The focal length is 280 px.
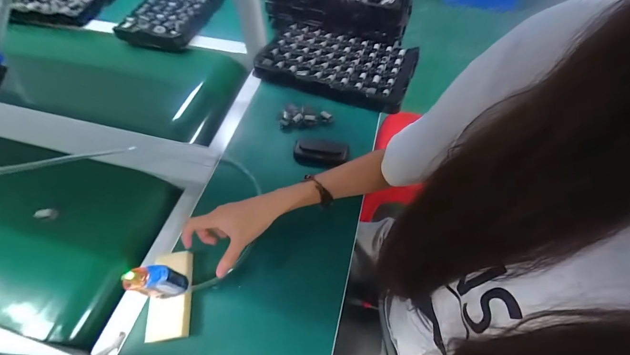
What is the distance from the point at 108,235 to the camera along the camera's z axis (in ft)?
1.76

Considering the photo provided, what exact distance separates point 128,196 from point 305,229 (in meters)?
0.36

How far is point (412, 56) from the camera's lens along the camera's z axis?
649mm

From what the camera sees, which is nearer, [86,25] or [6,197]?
[6,197]

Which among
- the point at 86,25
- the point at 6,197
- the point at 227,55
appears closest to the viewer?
the point at 6,197

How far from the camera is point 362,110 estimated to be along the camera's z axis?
2.043 feet

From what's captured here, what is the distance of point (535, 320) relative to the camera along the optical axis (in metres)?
0.20

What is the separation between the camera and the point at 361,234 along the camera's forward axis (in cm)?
61.1

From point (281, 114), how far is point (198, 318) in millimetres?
407

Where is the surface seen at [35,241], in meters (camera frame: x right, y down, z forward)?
(-0.492, 0.113, 0.494)

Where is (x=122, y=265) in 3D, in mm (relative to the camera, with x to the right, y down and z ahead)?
(-365, 167, 534)

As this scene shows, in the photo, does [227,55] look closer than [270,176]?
No

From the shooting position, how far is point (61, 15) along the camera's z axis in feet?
2.63

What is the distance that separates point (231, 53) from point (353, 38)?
0.32m

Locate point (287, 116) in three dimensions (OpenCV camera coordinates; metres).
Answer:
(-0.059, -0.130, 0.595)

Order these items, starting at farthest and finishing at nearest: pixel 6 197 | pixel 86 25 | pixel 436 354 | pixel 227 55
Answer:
pixel 86 25 > pixel 227 55 > pixel 6 197 > pixel 436 354

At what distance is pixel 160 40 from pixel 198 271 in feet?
2.06

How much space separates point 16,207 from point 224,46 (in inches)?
21.42

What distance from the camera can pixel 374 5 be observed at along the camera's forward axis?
0.68 metres

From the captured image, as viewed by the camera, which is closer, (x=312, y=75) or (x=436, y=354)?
(x=436, y=354)

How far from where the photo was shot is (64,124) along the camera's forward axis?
625 mm

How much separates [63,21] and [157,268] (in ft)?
2.97

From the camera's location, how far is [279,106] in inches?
24.64
